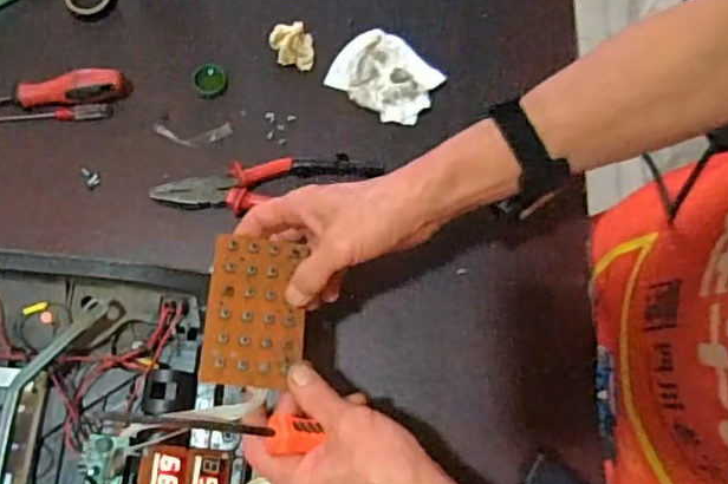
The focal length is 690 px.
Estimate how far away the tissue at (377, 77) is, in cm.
68.5
